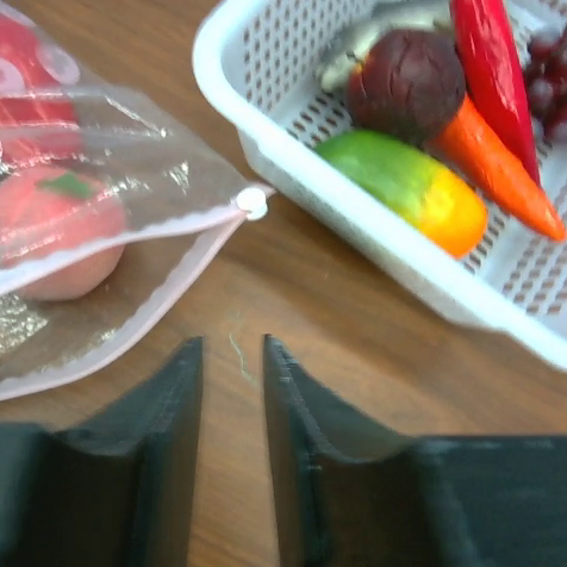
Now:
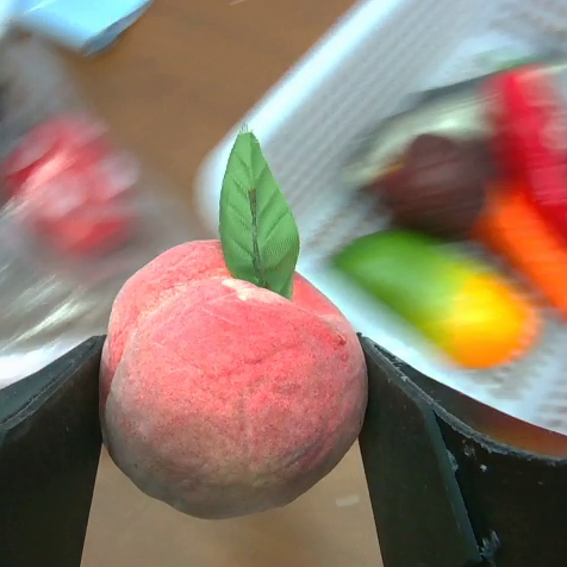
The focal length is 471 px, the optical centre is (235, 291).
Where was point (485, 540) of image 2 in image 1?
on the gripper
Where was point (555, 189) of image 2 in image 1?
[506, 94]
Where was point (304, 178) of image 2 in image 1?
[274, 72]
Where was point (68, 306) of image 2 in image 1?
hidden
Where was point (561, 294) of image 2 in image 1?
[510, 193]
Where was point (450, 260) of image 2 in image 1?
[419, 157]
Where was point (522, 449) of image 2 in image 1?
on the gripper
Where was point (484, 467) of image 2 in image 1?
on the gripper
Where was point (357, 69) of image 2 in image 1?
out of view
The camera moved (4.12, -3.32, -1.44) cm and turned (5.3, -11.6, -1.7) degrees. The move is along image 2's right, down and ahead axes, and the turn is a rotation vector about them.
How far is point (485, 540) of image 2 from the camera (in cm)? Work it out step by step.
Match in image 1: it moves with the camera, so can't triangulate
Estimated depth ~ 6.8 cm
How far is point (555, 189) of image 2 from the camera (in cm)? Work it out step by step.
Match in image 1: (506, 94)
Lens distortion: small
With the camera's turn undone = (506, 94) rotated by (-5.3, 11.6, 1.7) degrees = (644, 128)
Shift in x = 644 - 555 = 89 px
Pixels from centre = 644 - 235 = 409 px
Depth = (focal length * move right - pixels from centre * move ahead) / shift = (471 * 4.12 - 409 * (-1.44)) / 89 = (1940.52 - (-588.96)) / 89 = 2529.48 / 89 = 28.4 cm
